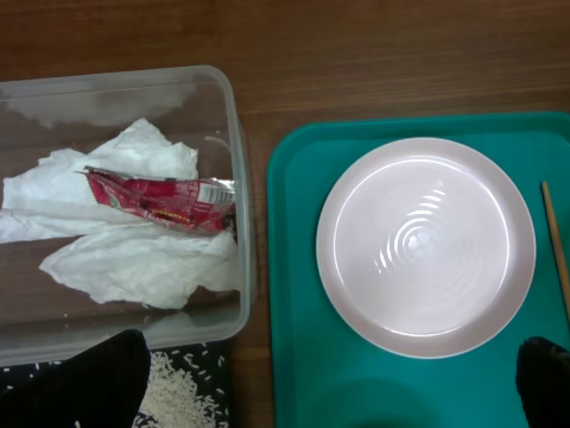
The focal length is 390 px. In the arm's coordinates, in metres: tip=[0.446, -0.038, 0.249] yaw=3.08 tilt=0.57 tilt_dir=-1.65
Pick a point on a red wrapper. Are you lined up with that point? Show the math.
Red wrapper: at (187, 206)
Spot straight below the gripper: (328, 287)
Gap right in the image: about -0.118 m
Gap up in the image: about 0.065 m
Image right, in the arm's axes = (cos(yaw), sin(yaw)) = (cos(3.08), sin(3.08)) = (-0.998, 0.062)
Image up, in the arm's axes = (-sin(yaw), cos(yaw)) = (-0.062, -0.998)
Move = gap right * image right + gap up * image up = -0.118 * (-0.998, 0.062) + 0.065 * (-0.062, -0.998) = (0.114, -0.072) m
Goal = tip + move = (0.446, -0.038) + (0.114, -0.072) = (0.560, -0.110) m
Length of the move = sqrt(0.114^2 + (-0.072)^2) = 0.135 m
Lined up (within 0.02 m)? 0.135 >= 0.02, so no
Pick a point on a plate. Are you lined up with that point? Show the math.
Plate: at (426, 245)
Spot straight below the gripper: (328, 287)
Gap right in the image: about 0.088 m
Gap up in the image: about 0.037 m
Image right, in the arm's axes = (cos(yaw), sin(yaw)) = (cos(3.08), sin(3.08)) = (-0.998, 0.062)
Image up, in the arm's axes = (-sin(yaw), cos(yaw)) = (-0.062, -0.998)
Move = gap right * image right + gap up * image up = 0.088 * (-0.998, 0.062) + 0.037 * (-0.062, -0.998) = (-0.090, -0.031) m
Goal = tip + move = (0.446, -0.038) + (-0.090, -0.031) = (0.356, -0.069) m
Length of the move = sqrt((-0.090)^2 + (-0.031)^2) = 0.095 m
Lined up (within 0.02 m)? 0.095 >= 0.02, so no
